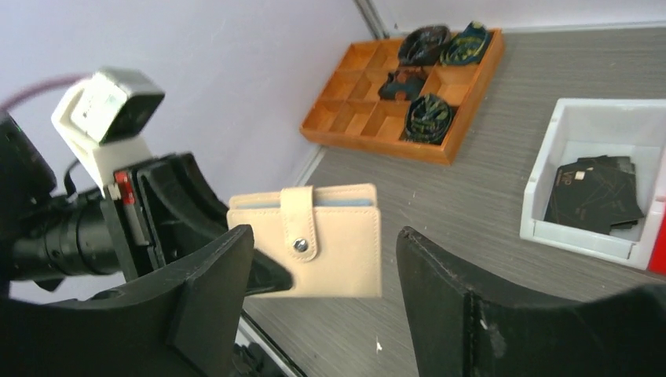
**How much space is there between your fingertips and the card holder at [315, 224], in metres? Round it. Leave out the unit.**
0.07

